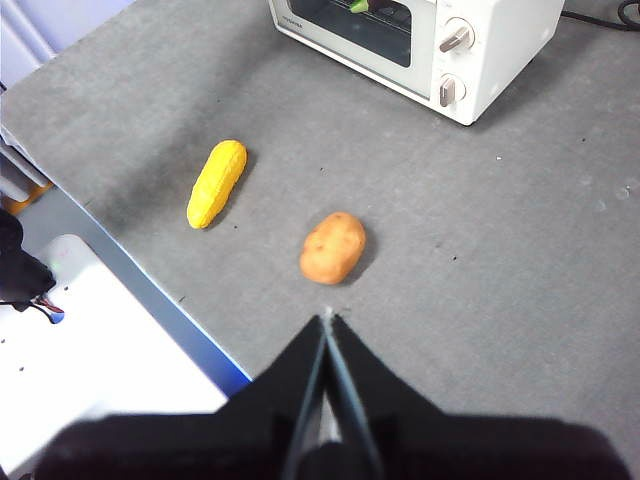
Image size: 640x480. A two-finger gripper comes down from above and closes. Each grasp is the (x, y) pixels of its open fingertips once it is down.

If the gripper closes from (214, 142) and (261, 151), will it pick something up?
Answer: No

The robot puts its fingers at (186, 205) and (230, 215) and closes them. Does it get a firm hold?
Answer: Yes

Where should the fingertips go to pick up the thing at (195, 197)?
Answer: [[191, 185], [247, 194]]

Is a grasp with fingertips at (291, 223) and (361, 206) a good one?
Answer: No

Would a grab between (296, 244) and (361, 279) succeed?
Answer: Yes

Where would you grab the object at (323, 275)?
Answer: [[296, 258], [371, 242]]

